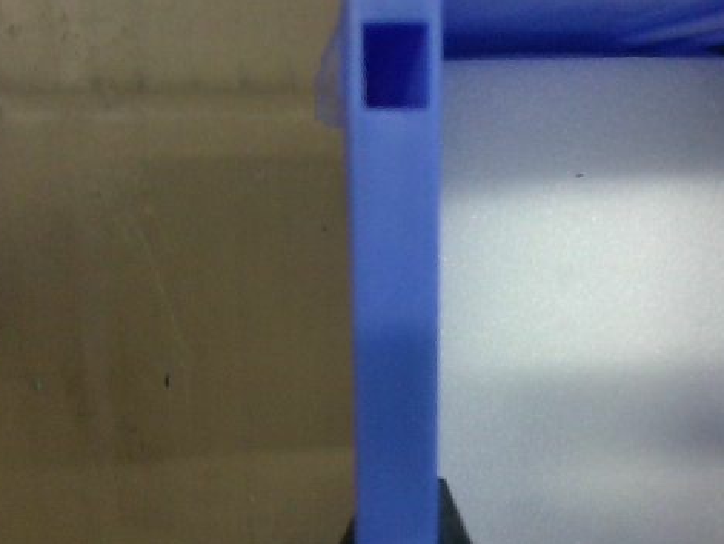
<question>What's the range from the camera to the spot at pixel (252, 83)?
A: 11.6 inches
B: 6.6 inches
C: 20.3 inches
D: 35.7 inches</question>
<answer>A</answer>
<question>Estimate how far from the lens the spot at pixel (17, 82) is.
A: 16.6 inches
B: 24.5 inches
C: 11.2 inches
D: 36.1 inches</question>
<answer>C</answer>
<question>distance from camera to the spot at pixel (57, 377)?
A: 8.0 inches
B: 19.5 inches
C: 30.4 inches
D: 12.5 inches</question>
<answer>D</answer>
